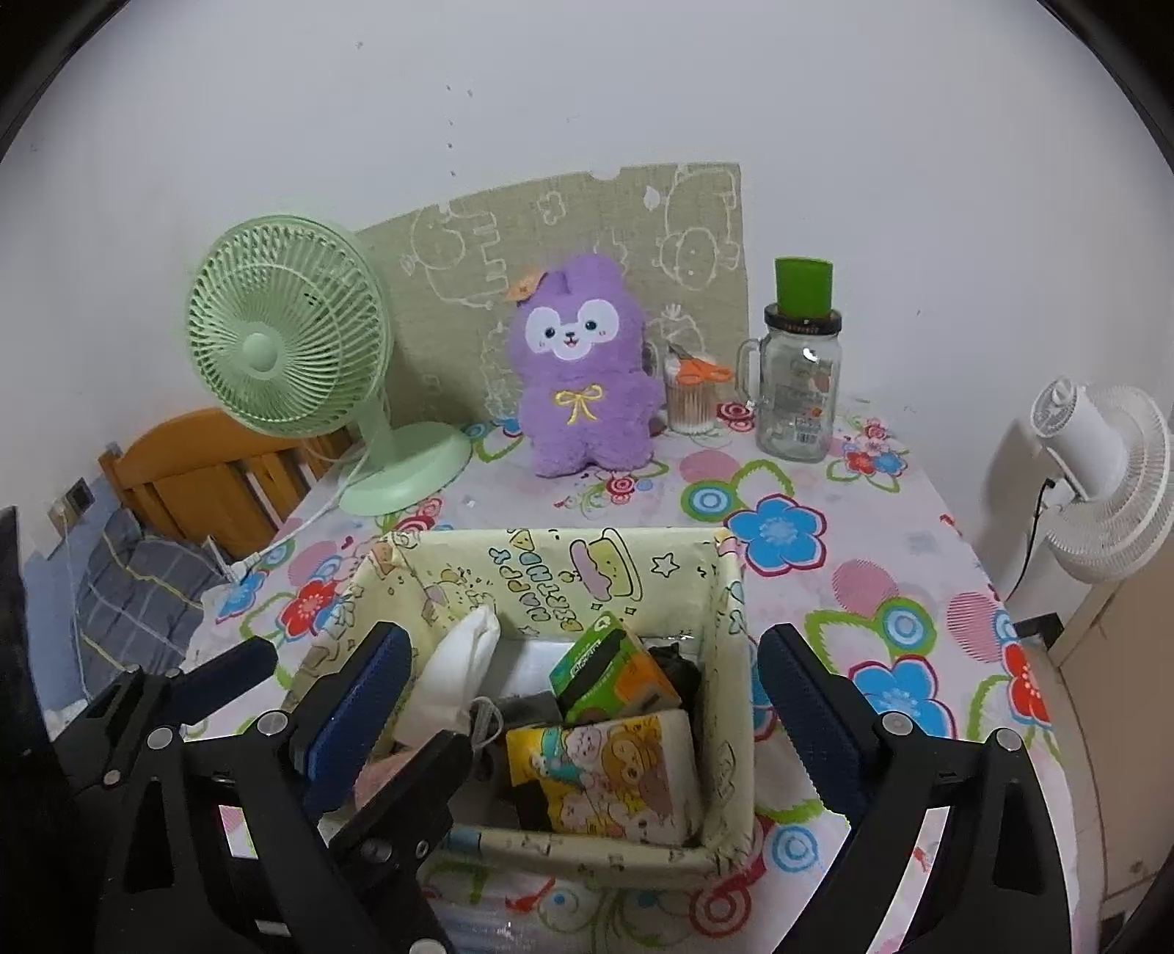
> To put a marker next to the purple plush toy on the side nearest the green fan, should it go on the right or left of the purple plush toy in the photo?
left
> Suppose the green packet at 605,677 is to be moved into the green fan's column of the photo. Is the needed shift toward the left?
yes
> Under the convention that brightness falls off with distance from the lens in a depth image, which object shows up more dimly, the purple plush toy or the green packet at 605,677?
the purple plush toy
